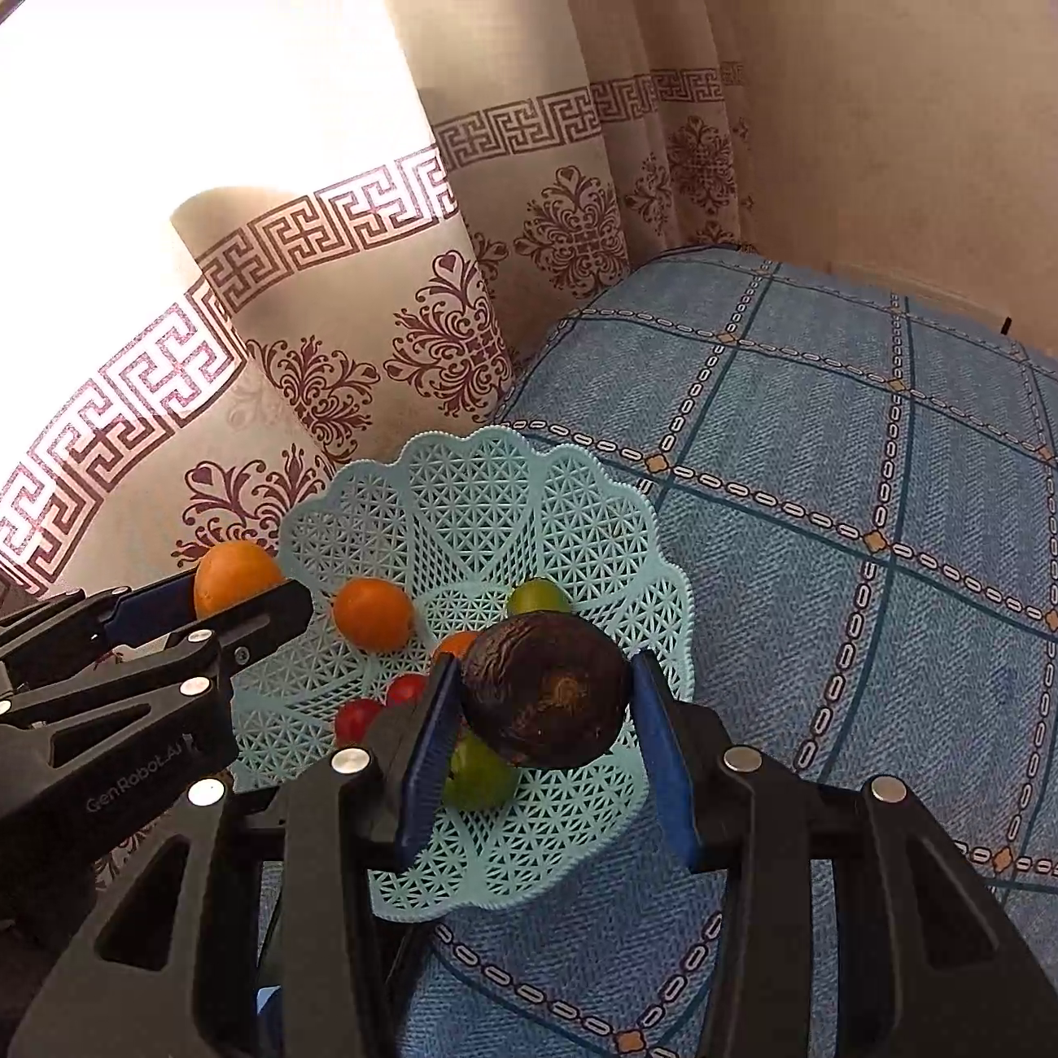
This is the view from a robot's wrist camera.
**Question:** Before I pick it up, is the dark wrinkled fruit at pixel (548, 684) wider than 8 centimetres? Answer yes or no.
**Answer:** No

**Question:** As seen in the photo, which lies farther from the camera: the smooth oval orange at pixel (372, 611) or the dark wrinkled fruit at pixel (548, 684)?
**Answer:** smooth oval orange

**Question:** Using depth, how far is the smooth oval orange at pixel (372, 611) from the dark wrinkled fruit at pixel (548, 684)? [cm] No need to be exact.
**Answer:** 14

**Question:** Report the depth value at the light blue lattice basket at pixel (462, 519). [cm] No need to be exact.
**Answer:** 26

